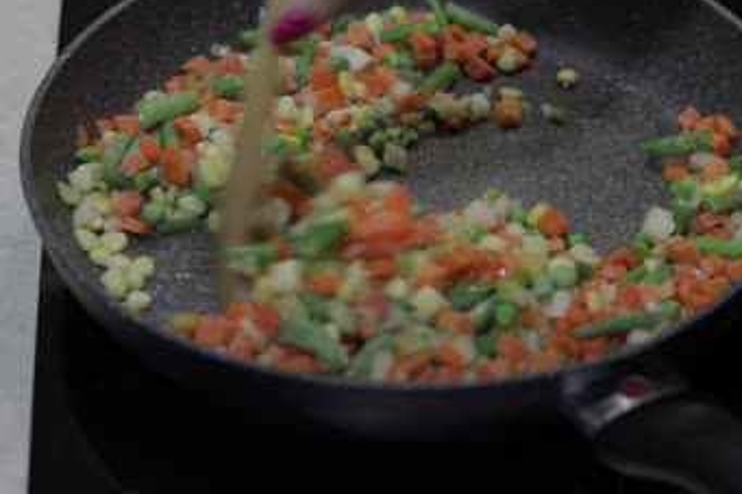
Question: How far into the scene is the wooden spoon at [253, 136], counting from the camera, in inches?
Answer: 26.1 inches

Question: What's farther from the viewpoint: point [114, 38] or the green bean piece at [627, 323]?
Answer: point [114, 38]

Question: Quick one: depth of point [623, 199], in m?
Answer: 0.747 meters

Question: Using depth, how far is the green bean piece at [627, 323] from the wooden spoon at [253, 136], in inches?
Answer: 5.7 inches

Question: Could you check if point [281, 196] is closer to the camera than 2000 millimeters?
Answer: yes

